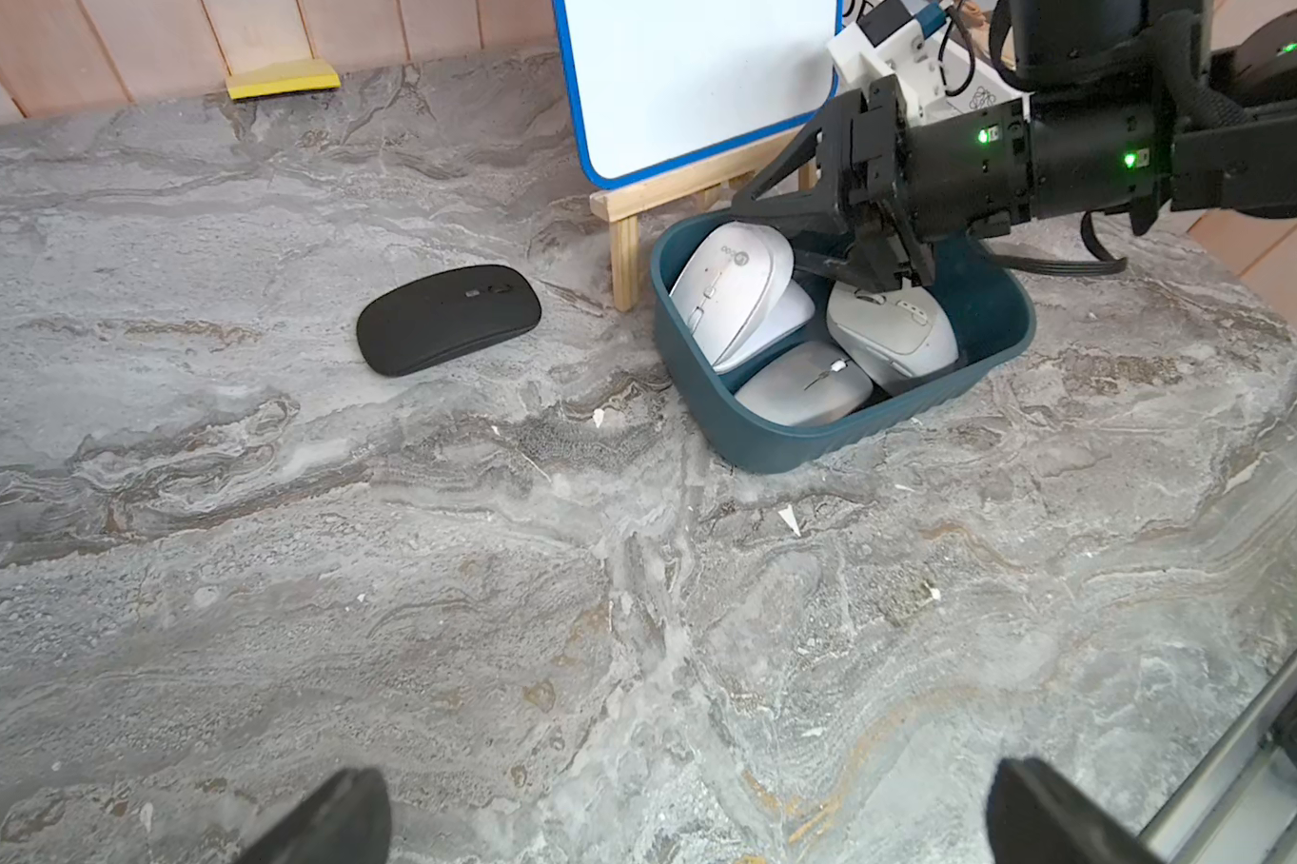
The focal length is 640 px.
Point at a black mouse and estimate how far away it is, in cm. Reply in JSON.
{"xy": [454, 311], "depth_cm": 39.0}
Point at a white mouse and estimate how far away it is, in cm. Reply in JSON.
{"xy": [892, 327], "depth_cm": 39.6}
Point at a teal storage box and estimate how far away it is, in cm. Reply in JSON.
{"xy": [981, 296], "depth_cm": 44.5}
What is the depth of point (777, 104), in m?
0.424
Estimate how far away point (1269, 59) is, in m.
0.243
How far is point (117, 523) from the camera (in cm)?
31.7
